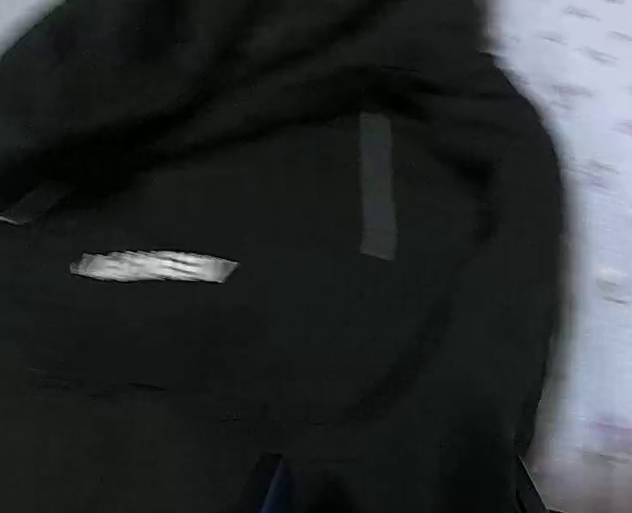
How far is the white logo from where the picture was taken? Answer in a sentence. The camera sees the white logo at a depth of 20.7 centimetres.
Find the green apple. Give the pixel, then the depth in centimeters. I don't see any green apple in this image.
